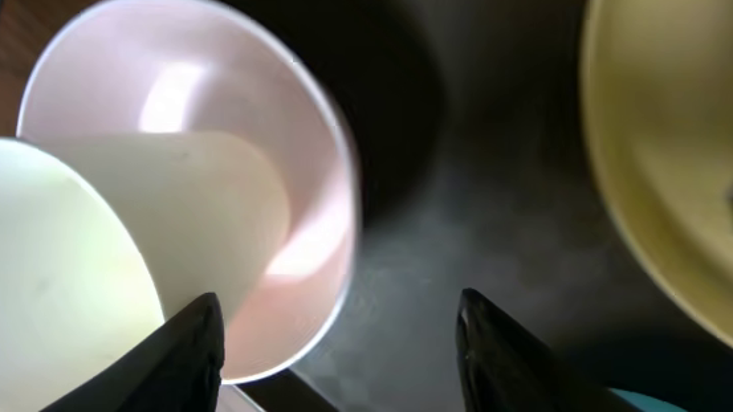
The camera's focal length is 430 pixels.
What distance is the white bowl at <218, 109> from the robot's fingertips? Reply in plain English. The white bowl at <218, 109> is 0.097 m away.
I want to know the distance between the gripper fingertips and the plate at <667, 109>. Reply in plain English. It's 0.113 m.
